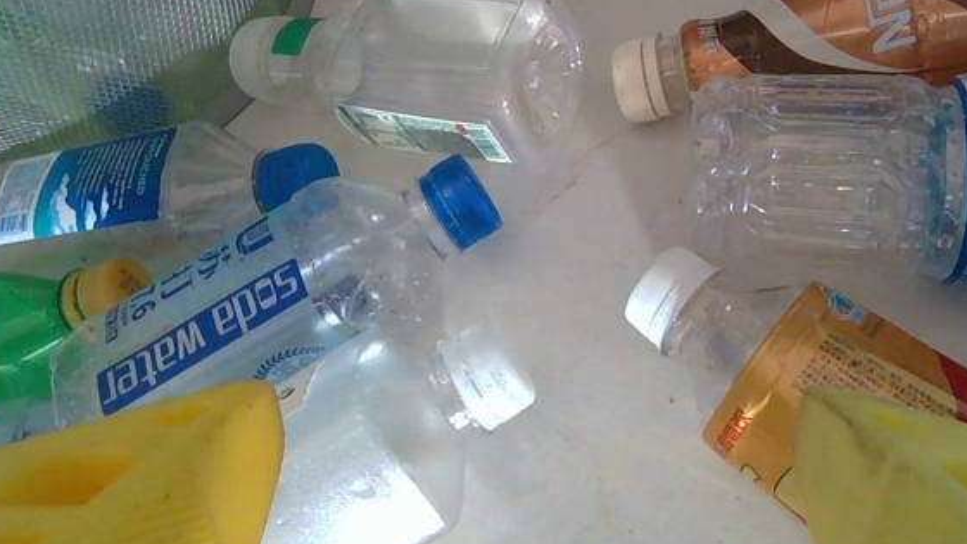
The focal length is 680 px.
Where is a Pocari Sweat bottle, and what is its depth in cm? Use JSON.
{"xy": [952, 183], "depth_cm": 17.9}
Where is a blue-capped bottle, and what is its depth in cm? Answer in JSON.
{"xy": [346, 258], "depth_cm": 22.6}
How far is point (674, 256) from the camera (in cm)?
20.8
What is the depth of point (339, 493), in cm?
18.3
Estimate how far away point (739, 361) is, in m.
0.177
